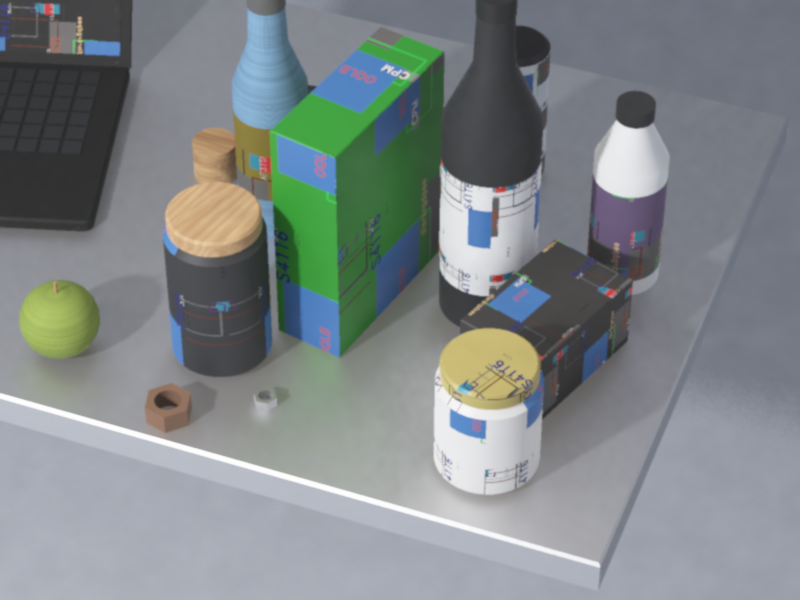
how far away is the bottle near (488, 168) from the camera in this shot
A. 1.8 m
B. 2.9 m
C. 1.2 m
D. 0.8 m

A

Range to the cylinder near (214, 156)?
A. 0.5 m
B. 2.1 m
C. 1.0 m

B

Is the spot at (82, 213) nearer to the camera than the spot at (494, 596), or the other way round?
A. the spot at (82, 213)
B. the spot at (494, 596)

A

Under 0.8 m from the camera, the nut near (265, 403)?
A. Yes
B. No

B

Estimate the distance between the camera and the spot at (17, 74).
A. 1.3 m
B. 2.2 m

B

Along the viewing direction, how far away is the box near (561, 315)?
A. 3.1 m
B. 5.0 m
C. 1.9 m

C

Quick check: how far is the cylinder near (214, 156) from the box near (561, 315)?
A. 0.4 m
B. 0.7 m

A

